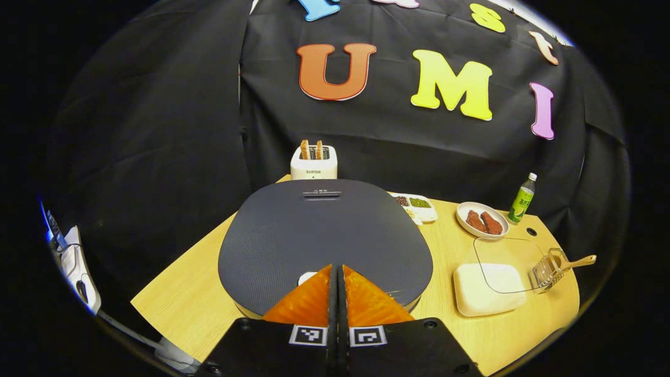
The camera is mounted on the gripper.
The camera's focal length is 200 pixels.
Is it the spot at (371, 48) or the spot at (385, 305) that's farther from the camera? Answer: The spot at (371, 48) is deeper.
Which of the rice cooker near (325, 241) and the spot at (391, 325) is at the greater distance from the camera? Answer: The rice cooker near (325, 241), I'd say.
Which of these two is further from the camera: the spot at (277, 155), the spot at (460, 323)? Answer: The spot at (277, 155) is the more distant one.
